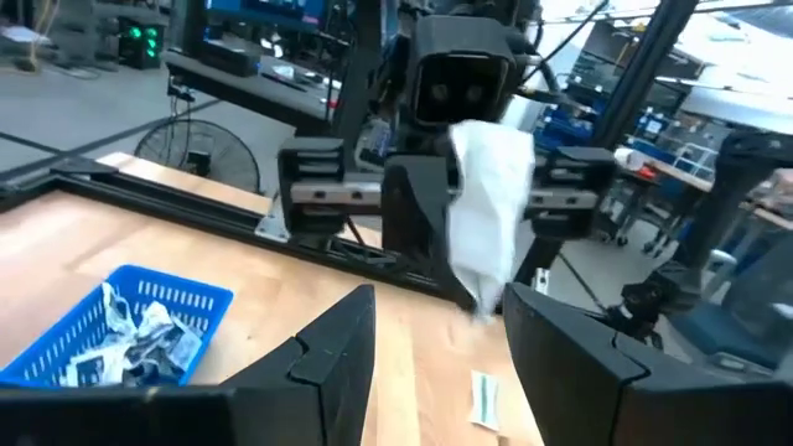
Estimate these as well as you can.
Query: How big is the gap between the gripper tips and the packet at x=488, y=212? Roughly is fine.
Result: 4cm
